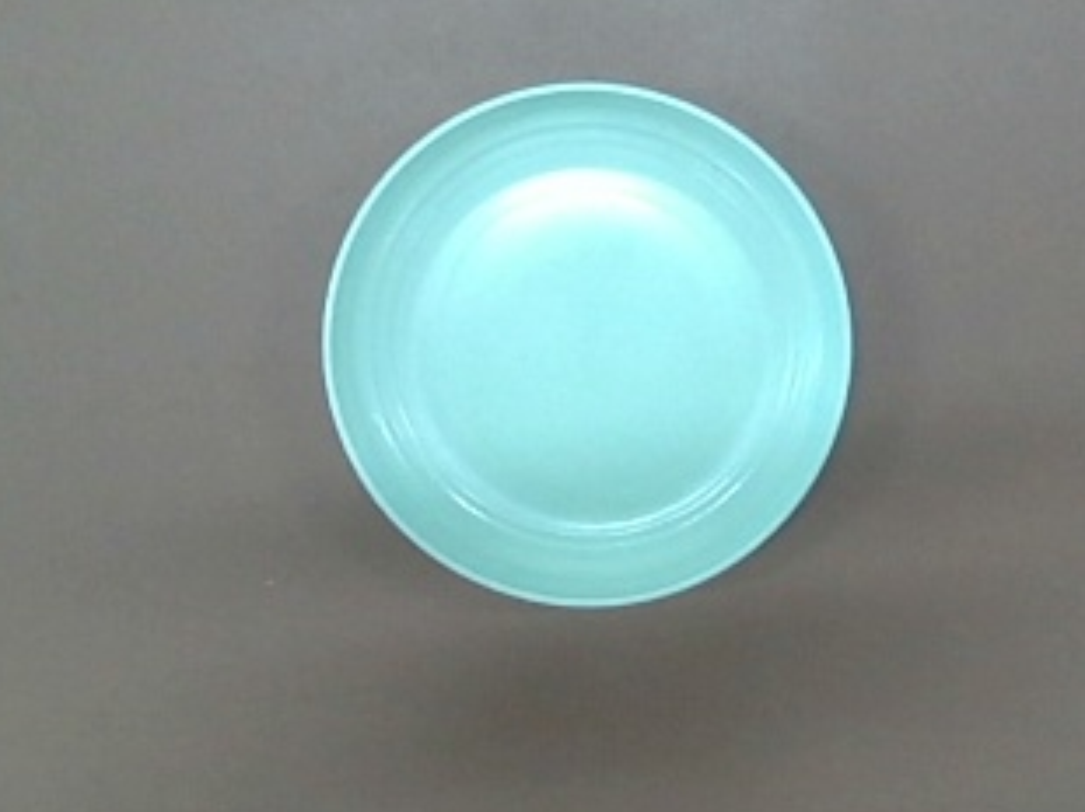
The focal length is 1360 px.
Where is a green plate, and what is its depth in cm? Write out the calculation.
Pixel: (589, 295)
Edge pixels: (327, 344), (848, 344)
Size in the image = 848 − 327 = 521 px
Real size ≈ 19.4 cm
Depth = focal length × real size / size in the image = 1360 × 19.4 / 521 = 50.6 cm
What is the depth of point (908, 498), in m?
0.540
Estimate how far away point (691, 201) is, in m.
0.515
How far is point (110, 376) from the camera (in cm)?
52.9
